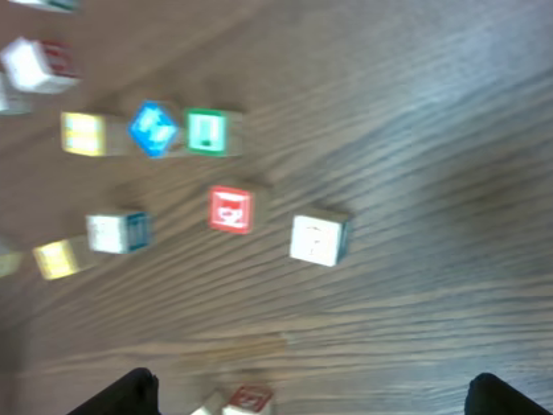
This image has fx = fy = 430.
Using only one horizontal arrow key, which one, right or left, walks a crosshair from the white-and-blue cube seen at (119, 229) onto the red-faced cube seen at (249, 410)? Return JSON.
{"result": "right"}

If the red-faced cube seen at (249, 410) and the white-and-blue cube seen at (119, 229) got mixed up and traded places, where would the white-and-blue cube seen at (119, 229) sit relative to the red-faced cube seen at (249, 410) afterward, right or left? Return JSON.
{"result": "right"}

